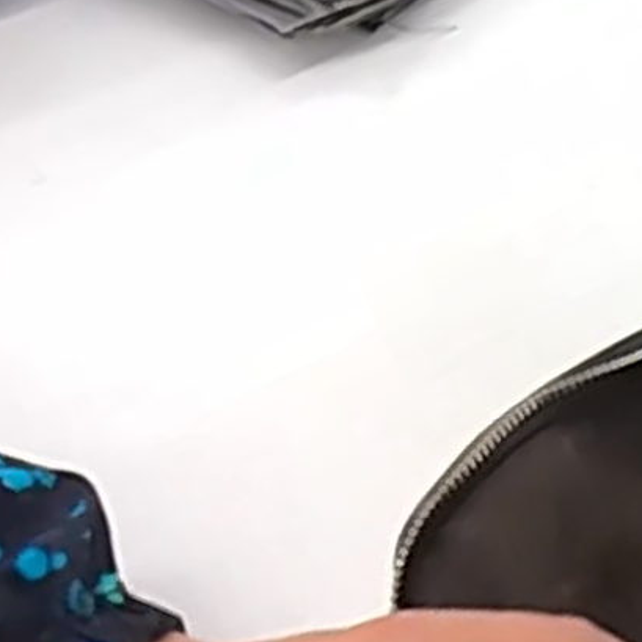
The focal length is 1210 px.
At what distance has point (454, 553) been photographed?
1.002ft

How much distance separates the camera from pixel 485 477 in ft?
1.03

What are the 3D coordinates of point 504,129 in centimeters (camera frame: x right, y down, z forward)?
(8.0, -8.4, 51.7)

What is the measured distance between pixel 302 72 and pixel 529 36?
0.11m

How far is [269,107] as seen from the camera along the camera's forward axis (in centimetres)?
49.4

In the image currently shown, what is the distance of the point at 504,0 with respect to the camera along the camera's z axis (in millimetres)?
532

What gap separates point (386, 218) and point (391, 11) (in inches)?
3.62

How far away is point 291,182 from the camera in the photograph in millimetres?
495

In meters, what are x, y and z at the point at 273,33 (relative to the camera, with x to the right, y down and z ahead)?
(-0.020, -0.121, 0.498)

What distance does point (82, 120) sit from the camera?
0.48 metres

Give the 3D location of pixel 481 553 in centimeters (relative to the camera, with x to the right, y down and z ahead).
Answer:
(4.0, 5.6, 30.4)

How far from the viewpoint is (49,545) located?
28.0 cm

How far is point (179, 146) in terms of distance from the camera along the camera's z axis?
1.594 feet

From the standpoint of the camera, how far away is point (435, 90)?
0.51 meters
